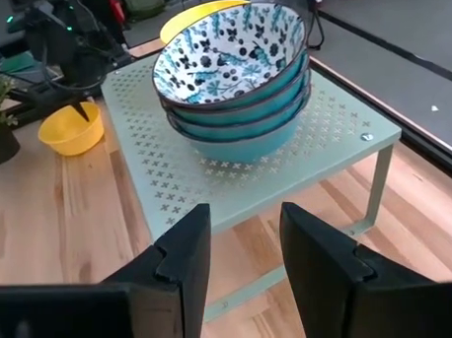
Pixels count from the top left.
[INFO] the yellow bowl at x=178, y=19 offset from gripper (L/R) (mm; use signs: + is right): -61
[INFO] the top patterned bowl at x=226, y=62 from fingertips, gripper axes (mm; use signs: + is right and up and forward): -3, 38, 206
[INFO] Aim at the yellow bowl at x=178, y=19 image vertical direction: up
